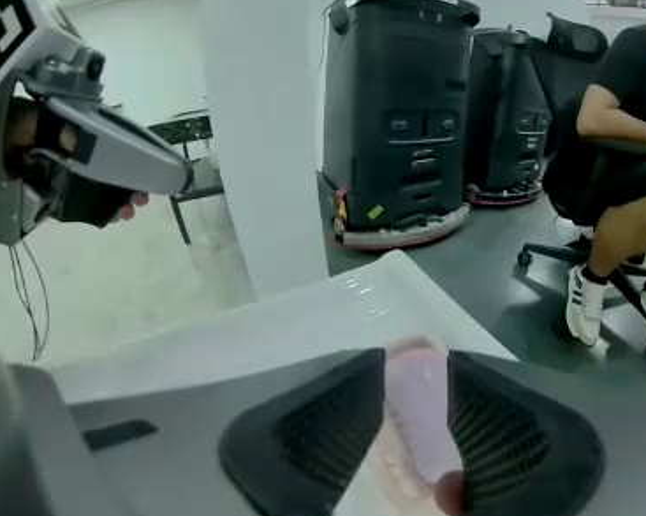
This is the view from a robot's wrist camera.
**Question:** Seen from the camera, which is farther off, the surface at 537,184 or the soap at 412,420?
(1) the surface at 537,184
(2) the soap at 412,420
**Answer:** (1)

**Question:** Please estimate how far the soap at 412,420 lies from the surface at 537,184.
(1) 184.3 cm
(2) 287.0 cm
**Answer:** (1)

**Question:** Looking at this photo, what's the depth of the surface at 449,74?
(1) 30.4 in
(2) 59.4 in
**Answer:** (1)

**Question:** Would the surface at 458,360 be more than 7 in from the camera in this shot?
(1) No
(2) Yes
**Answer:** (1)

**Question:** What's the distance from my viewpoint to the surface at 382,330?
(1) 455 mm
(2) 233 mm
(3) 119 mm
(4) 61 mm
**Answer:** (2)

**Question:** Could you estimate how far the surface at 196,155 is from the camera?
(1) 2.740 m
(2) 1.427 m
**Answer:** (1)

